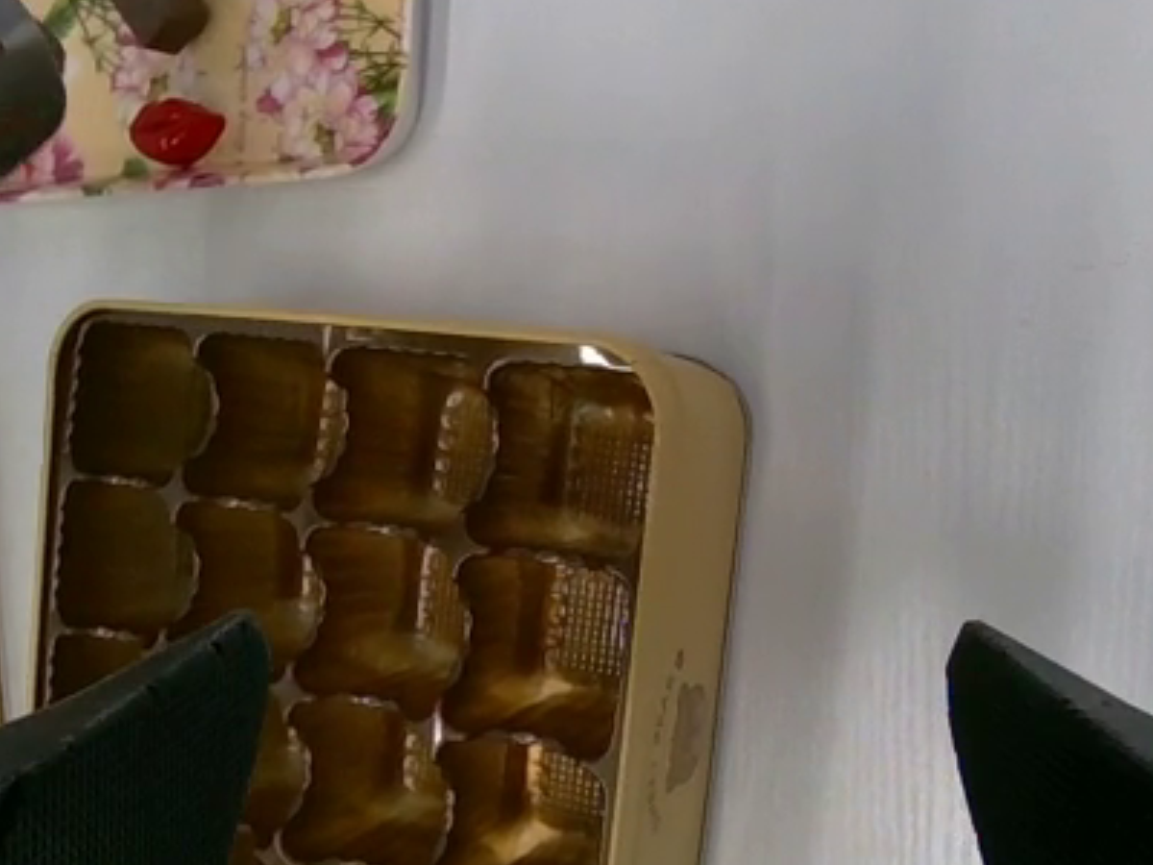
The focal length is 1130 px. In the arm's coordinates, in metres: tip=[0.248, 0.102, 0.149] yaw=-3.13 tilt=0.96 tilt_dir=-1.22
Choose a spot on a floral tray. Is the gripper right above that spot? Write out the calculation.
Floral tray: pixel (304, 56)
Spot straight below the gripper: (854, 590)
Offset right in the picture ≈ -0.161 m
Offset up in the picture ≈ 0.153 m
Picture right, in the arm's axes = (cos(yaw), sin(yaw)) = (cos(-3.13), sin(-3.13)) = (-1.000, -0.012)
Picture up, in the arm's axes = (-sin(yaw), cos(yaw)) = (0.012, -1.000)
Move = offset right · picture right + offset up · picture up = -0.161 · (-1.000, -0.012) + 0.153 · (0.012, -1.000) = (0.163, -0.151) m
Target = tip + move = (0.248, 0.102) + (0.163, -0.151) = (0.411, -0.049) m
Length of the move = √(0.163² + (-0.151)²) = 0.222 m
Lined up (within 0.02 m)? 0.222 ≥ 0.02, so no
